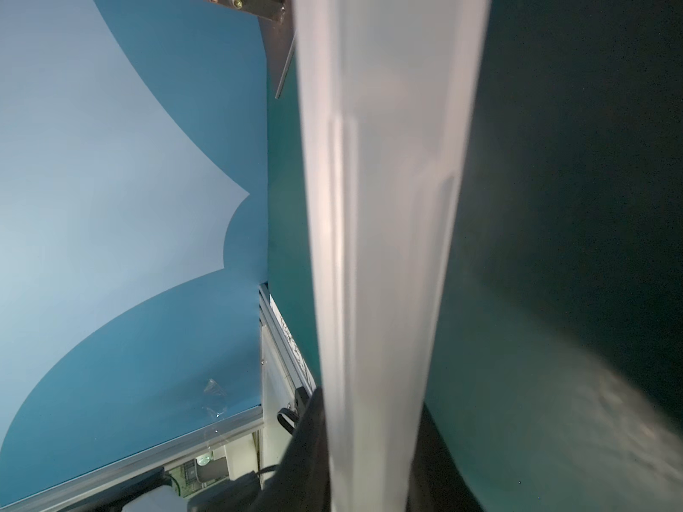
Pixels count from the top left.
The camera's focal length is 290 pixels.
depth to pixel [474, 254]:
123 mm.
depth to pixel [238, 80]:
361 mm.
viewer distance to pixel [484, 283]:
121 mm.
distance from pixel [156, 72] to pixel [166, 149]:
80 mm.
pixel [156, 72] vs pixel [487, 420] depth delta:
198 mm.
